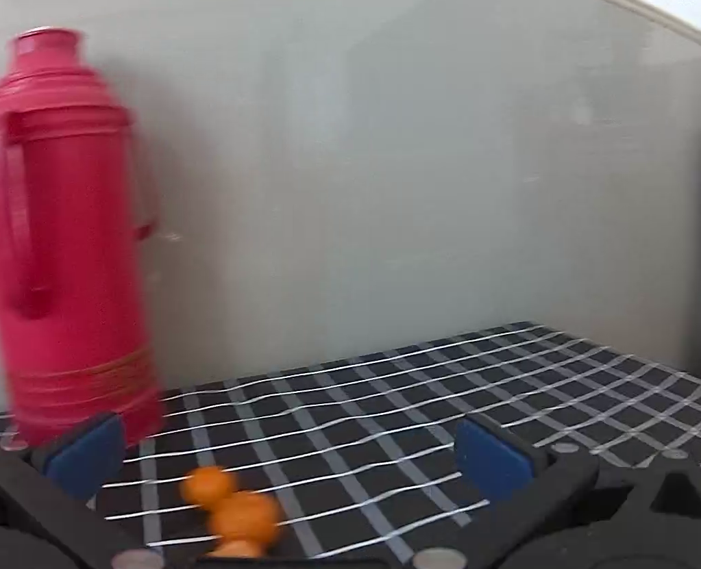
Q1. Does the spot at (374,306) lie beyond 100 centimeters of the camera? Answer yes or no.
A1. no

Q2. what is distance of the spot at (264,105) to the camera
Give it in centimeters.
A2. About 51.9 centimeters.

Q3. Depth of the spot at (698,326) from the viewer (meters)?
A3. 0.938 meters from the camera.

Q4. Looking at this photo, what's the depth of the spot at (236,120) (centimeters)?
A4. Maybe 50.9 centimeters.

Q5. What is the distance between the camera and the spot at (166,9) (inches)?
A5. Depth: 18.1 inches.

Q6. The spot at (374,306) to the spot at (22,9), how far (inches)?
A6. About 20.8 inches, straight-line.

